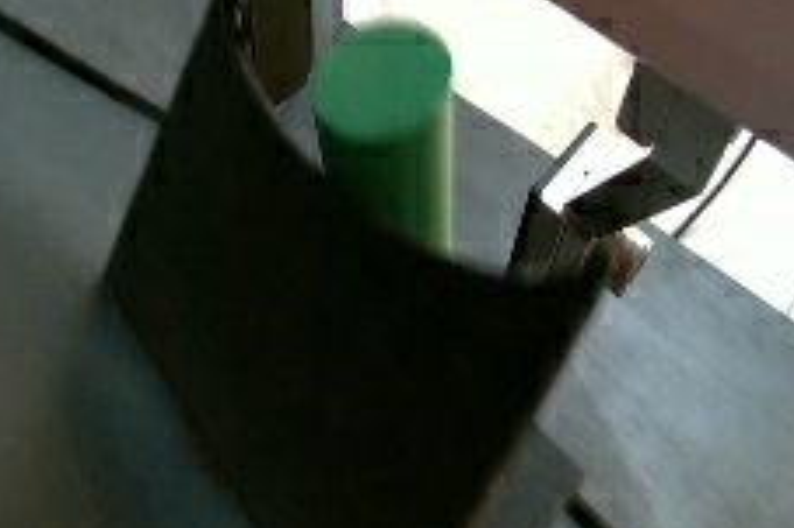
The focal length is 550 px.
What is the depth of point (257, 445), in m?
0.125
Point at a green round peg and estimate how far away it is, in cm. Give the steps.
Location: (379, 96)
Opposite edges: (320, 138), (449, 138)
Apparent span = 449 - 320 = 129 px
True span: about 2.9 cm
Depth = focal length * true span / apparent span = 550 * 2.9 / 129 = 12.4 cm
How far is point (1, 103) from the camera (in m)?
0.221
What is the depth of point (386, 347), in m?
0.109
